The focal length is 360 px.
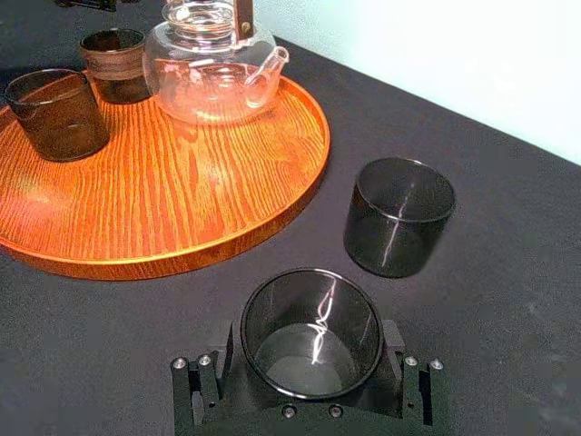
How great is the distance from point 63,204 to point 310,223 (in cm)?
20.1

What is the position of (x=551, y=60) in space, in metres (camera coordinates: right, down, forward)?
(0.246, -0.155, 0.336)

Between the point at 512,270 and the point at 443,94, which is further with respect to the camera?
the point at 443,94

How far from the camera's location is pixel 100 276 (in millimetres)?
239

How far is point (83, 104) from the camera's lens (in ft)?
1.008

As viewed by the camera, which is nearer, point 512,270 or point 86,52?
point 512,270

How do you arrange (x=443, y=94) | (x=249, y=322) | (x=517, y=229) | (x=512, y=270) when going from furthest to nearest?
(x=443, y=94) > (x=517, y=229) > (x=512, y=270) > (x=249, y=322)

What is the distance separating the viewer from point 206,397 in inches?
5.58

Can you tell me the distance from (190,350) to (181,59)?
259 millimetres

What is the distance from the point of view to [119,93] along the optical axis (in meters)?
0.386

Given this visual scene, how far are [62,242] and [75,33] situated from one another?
0.464m

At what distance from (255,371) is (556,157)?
14.64 inches

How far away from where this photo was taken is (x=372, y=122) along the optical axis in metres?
0.394

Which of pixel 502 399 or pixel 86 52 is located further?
pixel 86 52

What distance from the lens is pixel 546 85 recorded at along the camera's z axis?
34.9 centimetres

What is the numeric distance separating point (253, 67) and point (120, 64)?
145 millimetres

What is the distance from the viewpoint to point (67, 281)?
24.3 centimetres

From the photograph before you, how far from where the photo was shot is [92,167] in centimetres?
32.2

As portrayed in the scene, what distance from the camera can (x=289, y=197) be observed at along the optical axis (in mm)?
302

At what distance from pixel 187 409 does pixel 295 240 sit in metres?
0.156

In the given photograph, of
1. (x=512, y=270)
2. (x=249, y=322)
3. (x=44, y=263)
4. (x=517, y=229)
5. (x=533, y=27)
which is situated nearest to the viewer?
(x=249, y=322)

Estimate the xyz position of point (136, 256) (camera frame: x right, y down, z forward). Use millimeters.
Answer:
(-111, 24, 254)

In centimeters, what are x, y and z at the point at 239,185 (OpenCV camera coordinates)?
(-4.6, -3.3, 31.1)
